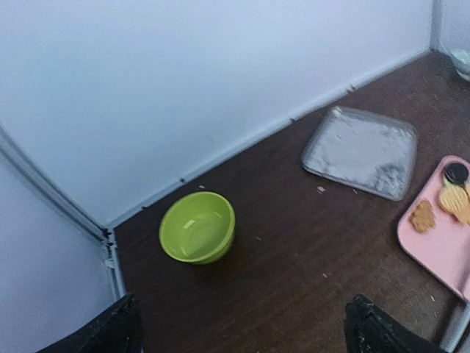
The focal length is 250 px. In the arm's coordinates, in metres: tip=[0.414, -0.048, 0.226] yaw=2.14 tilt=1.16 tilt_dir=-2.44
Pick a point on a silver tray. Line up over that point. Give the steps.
Silver tray: at (361, 150)
Spot straight below the gripper: (294, 343)
Error right in the image ~ 0.156 m
Error up in the image ~ 0.293 m
Image right, in the arm's axes = (cos(yaw), sin(yaw)) = (cos(2.14), sin(2.14)) = (-0.539, 0.842)
Image up, in the arm's axes = (-sin(yaw), cos(yaw)) = (-0.842, -0.539)
Move = error right * image right + error up * image up = 0.156 * (-0.539, 0.842) + 0.293 * (-0.842, -0.539) = (-0.331, -0.027) m
New position = tip + move = (0.414, -0.048) + (-0.331, -0.027) = (0.083, -0.075) m
Length of the move = sqrt((-0.331)**2 + (-0.027)**2) = 0.332 m
Lined up before moving (within 0.02 m)? 0.332 >= 0.02, so no
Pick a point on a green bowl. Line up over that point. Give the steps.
Green bowl: at (198, 226)
Spot straight below the gripper: (294, 343)
Error right in the image ~ -0.132 m
Error up in the image ~ 0.178 m
Image right, in the arm's axes = (cos(yaw), sin(yaw)) = (cos(2.14), sin(2.14)) = (-0.539, 0.842)
Image up, in the arm's axes = (-sin(yaw), cos(yaw)) = (-0.842, -0.539)
Move = error right * image right + error up * image up = -0.132 * (-0.539, 0.842) + 0.178 * (-0.842, -0.539) = (-0.079, -0.207) m
New position = tip + move = (0.414, -0.048) + (-0.079, -0.207) = (0.335, -0.255) m
Length of the move = sqrt((-0.079)**2 + (-0.207)**2) = 0.222 m
Lined up before moving (within 0.02 m)? 0.222 >= 0.02, so no
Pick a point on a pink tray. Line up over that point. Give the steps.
Pink tray: at (441, 249)
Spot straight below the gripper: (294, 343)
Error right in the image ~ 0.220 m
Error up in the image ~ 0.082 m
Image right, in the arm's axes = (cos(yaw), sin(yaw)) = (cos(2.14), sin(2.14)) = (-0.539, 0.842)
Image up, in the arm's axes = (-sin(yaw), cos(yaw)) = (-0.842, -0.539)
Move = error right * image right + error up * image up = 0.220 * (-0.539, 0.842) + 0.082 * (-0.842, -0.539) = (-0.188, 0.141) m
New position = tip + move = (0.414, -0.048) + (-0.188, 0.141) = (0.226, 0.093) m
Length of the move = sqrt((-0.188)**2 + 0.141**2) = 0.235 m
Lined up before moving (within 0.02 m)? 0.235 >= 0.02, so no
